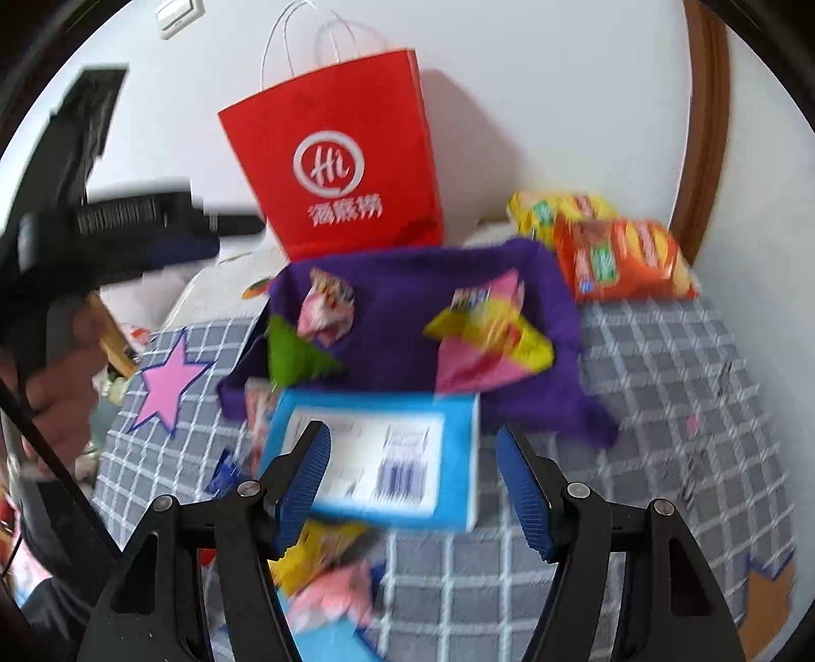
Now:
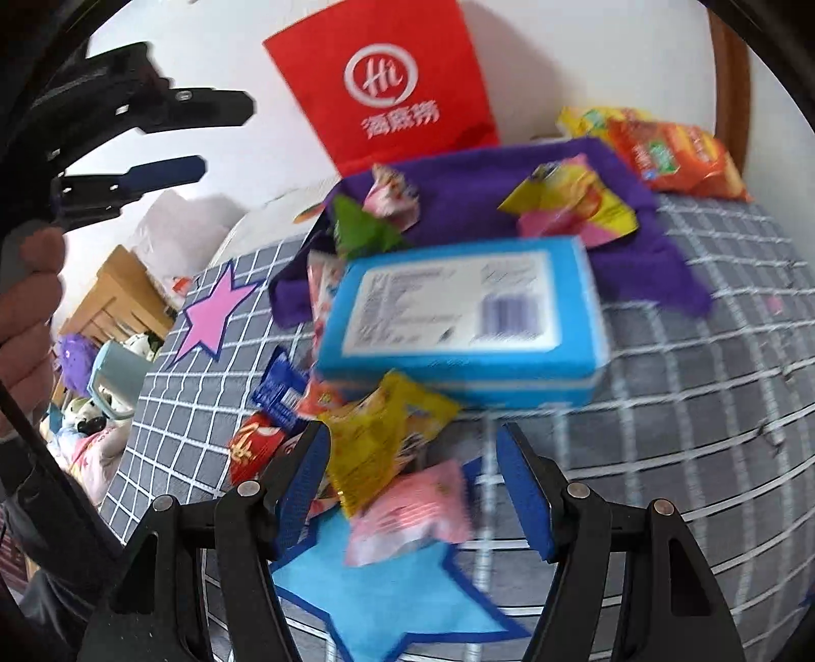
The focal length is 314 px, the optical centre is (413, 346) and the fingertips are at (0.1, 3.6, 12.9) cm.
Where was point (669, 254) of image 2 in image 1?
[577, 398]
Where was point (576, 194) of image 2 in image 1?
[494, 335]
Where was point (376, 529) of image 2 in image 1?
[308, 606]
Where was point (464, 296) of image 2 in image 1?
[368, 455]
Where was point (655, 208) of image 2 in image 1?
[582, 329]
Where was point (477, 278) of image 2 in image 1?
[380, 439]
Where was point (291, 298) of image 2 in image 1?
[234, 403]
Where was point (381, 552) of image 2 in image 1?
[311, 624]
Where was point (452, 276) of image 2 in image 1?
[360, 435]
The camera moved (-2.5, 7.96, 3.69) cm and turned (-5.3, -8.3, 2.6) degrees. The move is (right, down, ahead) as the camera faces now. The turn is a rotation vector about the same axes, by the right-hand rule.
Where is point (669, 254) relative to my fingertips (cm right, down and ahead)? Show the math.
In image 1: (577, 398)
Lens distortion: too large to triangulate
Estimated depth ~ 15.8 cm
Right of the camera ~ 17.9 cm
Down from the camera ~ -6.4 cm
From the fingertips = (right, down, depth) - fingertips = (17.9, -6.4, 15.8) - (0.1, 3.6, 12.9) = (17.8, -10.0, 2.9) cm
Would the fingertips close on that exact spot? no
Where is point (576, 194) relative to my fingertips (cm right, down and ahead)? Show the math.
In image 1: (494, 335)
Lens distortion: too large to triangulate
Estimated depth ~ 19.0 cm
Right of the camera ~ 12.0 cm
Down from the camera ~ -11.2 cm
From the fingertips = (right, down, depth) - fingertips = (12.0, -11.2, 19.0) - (0.1, 3.6, 12.9) = (11.9, -14.8, 6.1) cm
Would the fingertips close on that exact spot? no
